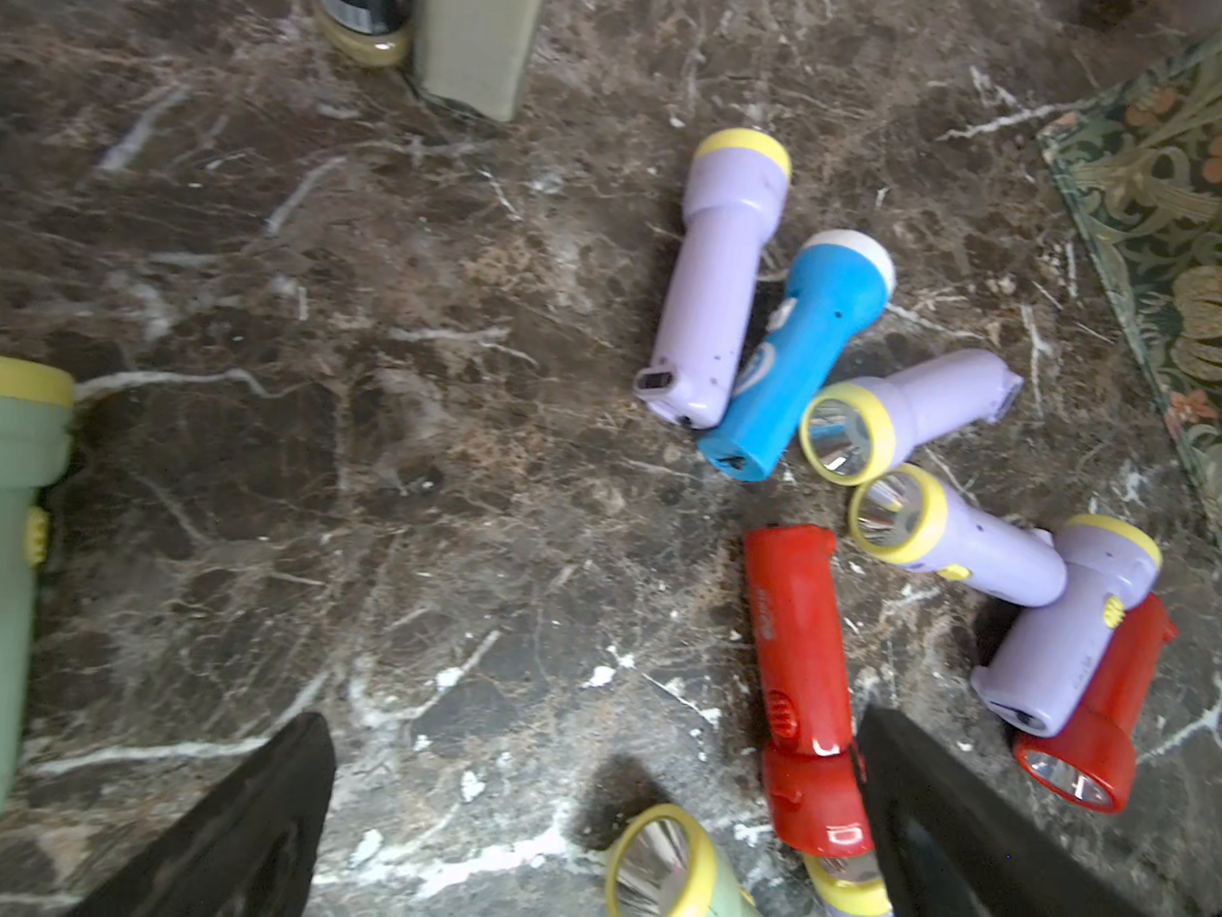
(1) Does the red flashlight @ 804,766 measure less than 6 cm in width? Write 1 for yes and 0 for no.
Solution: 1
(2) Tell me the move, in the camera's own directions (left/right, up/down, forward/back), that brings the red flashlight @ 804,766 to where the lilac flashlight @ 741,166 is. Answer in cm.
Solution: 2.3 cm left, 23.4 cm up, 1.2 cm forward
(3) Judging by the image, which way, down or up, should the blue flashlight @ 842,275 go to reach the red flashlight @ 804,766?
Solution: down
